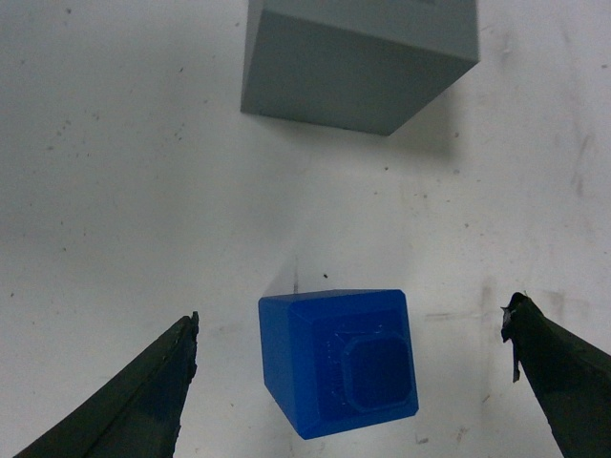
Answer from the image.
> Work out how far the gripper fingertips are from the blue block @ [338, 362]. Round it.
0.03 m.
